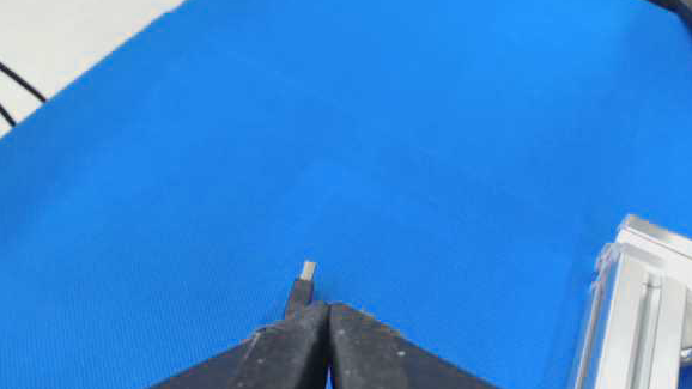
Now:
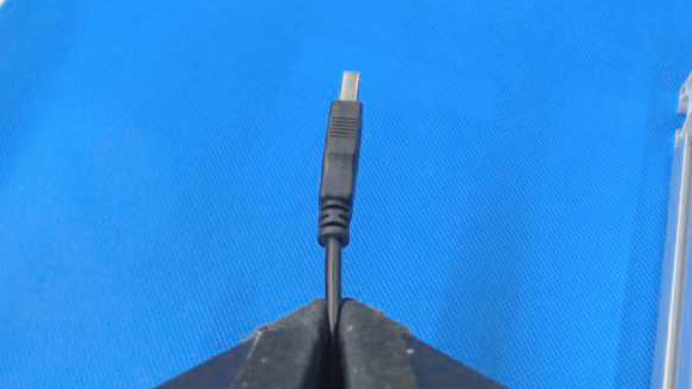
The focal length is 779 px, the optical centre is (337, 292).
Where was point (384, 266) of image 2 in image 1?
hidden
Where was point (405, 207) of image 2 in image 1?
[382, 300]
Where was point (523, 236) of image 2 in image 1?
[473, 341]
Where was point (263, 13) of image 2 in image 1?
[294, 138]
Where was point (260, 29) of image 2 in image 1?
[290, 148]
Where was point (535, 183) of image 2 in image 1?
[488, 305]
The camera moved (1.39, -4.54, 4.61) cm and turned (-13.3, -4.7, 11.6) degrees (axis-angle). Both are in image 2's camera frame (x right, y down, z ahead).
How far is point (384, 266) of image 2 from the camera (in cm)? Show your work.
Match in image 1: hidden, so can't triangulate
Depth ≈ 24.0 cm
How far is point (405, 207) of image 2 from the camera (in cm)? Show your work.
Match in image 1: (382, 300)
Lens distortion: small
With the camera's turn undone = (382, 300) rotated by (13.3, 4.7, -11.6) degrees = (430, 100)
Parallax in y = 100 - 207 = -107 px
Pixels from centre = 100 - 292 = -192 px
Depth = (focal length * move down - pixels from centre * move ahead) / parallax = (779 * (-4.54) - (-192) * 4.61) / (-107) = (-3536.66 - (-885.12)) / (-107) = -2651.54 / (-107) = 24.8 cm
